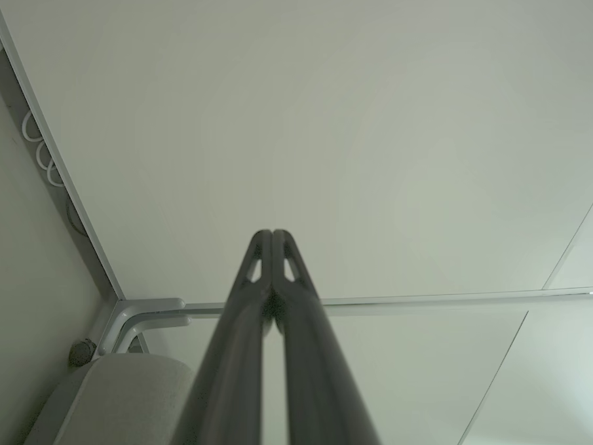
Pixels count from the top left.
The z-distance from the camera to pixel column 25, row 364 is 59.5 cm.
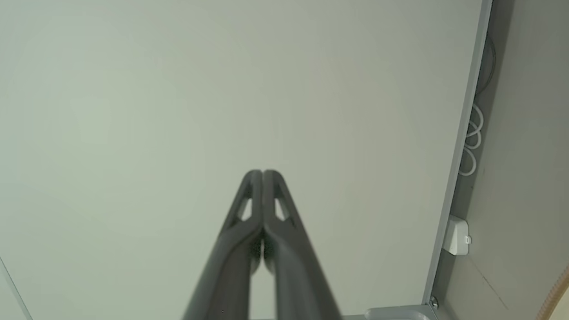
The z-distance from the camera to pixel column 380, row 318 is 92.7 cm.
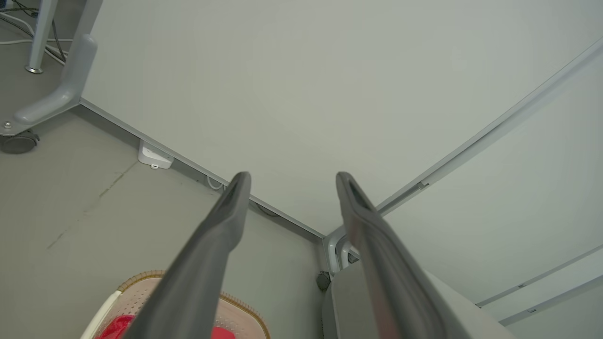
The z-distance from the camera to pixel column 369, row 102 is 62.7 cm.
